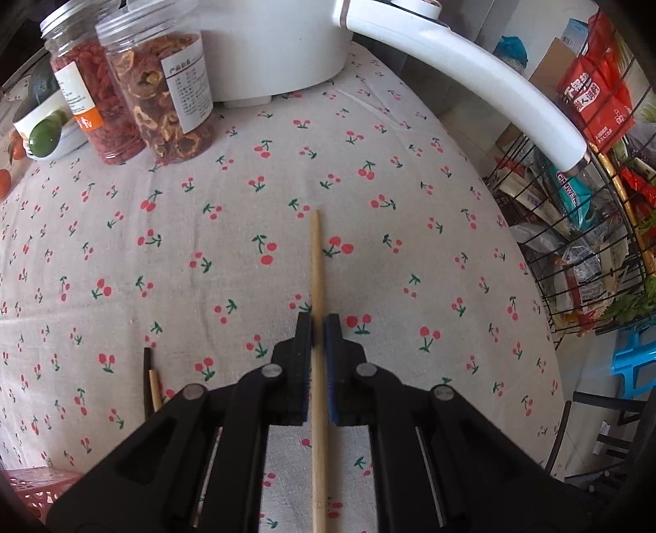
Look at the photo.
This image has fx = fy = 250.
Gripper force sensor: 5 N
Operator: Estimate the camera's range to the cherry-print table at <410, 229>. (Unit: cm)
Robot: 15.3
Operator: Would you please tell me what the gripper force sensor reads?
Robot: The gripper force sensor reads 5 N.
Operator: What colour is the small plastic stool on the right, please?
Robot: Blue
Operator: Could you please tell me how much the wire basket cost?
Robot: Can't tell from the photo
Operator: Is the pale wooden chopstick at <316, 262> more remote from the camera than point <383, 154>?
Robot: No
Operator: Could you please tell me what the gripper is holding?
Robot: A thin wooden stick
